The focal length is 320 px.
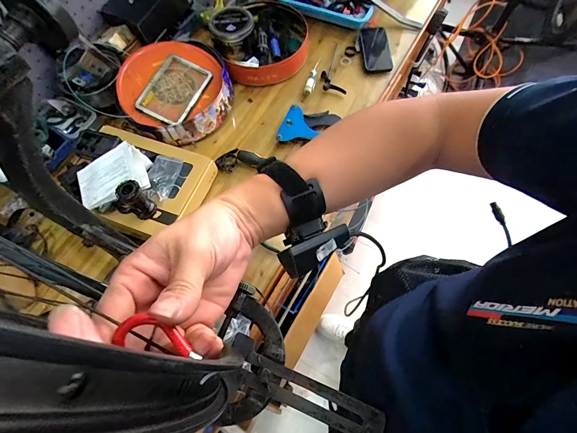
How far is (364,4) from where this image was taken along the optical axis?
38.36 inches

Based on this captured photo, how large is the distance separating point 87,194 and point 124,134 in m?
0.181

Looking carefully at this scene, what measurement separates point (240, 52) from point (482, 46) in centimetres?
186.7

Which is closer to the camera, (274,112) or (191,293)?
(191,293)

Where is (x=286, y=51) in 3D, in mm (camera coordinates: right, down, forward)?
(-6, -500, 954)

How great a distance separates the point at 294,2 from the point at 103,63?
0.580m

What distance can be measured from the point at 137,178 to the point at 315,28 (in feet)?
2.301

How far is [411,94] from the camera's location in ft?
4.827

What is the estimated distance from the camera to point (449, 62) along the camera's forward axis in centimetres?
200.7

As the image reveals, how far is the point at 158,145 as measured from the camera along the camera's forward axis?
762mm

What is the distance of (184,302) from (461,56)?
2.501m

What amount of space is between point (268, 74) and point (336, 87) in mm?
194

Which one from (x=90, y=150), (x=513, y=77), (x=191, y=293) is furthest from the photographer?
(x=513, y=77)

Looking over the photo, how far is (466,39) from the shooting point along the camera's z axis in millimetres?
1949

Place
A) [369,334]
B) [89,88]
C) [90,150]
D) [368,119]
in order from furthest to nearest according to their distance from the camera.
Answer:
[89,88] > [90,150] > [369,334] > [368,119]

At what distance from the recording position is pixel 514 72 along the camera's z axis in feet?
7.277

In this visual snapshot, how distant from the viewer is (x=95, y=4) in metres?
0.835

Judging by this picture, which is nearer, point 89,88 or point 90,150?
point 90,150

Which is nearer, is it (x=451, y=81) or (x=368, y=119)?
(x=368, y=119)

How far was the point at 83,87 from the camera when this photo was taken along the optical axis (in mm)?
828

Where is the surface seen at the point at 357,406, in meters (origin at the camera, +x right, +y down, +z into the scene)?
(0.062, 0.170, 0.282)

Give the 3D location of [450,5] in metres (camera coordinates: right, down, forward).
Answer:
(1.163, -1.511, 2.257)

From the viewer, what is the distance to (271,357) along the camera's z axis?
0.973ft
